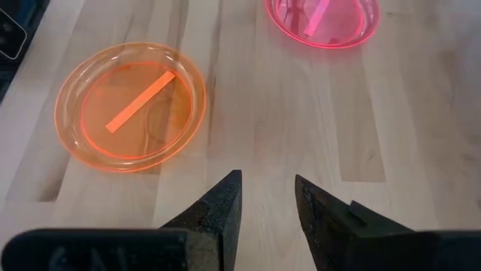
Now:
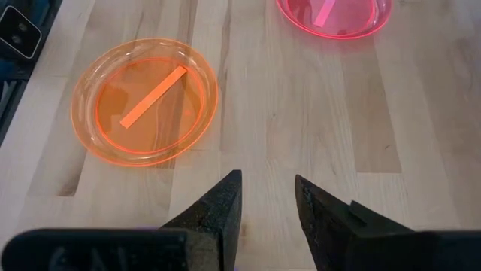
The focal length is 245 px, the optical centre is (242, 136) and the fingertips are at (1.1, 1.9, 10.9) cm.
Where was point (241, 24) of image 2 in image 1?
[232, 30]
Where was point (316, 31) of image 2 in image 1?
[306, 40]
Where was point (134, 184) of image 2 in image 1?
[118, 190]
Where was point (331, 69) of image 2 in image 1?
[320, 78]
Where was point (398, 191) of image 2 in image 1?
[382, 200]
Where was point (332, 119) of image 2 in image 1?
[319, 127]
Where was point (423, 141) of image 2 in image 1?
[407, 151]
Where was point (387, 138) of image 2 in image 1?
[372, 148]
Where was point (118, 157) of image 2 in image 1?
[102, 162]
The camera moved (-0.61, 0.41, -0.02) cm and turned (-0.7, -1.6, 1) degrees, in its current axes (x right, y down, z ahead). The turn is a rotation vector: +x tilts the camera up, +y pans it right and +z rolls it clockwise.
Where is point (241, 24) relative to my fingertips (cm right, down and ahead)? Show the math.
In image 1: (232, 30)
Lens distortion: small
Corrected for the turn = (232, 30) rotated by (0.7, 1.6, -1) degrees = (237, 27)
Shift in x = 237 - 241 = -4 px, too small to triangulate
Depth: about 31.7 cm
Right of the camera = (x - centre x) * depth / focal length = (241 - 242) * 31.7 / 245 = -0.1 cm
Down from the camera = (y - centre y) * depth / focal length = (24 - 136) * 31.7 / 245 = -14.5 cm
From the fingertips = (right, down, depth) - fingertips = (-0.1, -14.5, 31.7) - (1.1, 1.9, 10.9) = (-1.2, -16.4, 20.8) cm
Would closing now pinch that exact spot? no
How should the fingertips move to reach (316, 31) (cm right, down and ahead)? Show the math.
In image 1: (306, 40)
Lens distortion: small
Corrected for the turn = (306, 40) rotated by (0.7, 1.6, -1) degrees = (312, 35)
Shift in x = 312 - 316 = -4 px, too small to triangulate
Depth: about 30.4 cm
Right of the camera: about 9.1 cm
Down from the camera: about -13.2 cm
From the fingertips = (right, down, depth) - fingertips = (9.1, -13.2, 30.4) - (1.1, 1.9, 10.9) = (8.0, -15.1, 19.5) cm
Would closing now pinch that exact spot? no
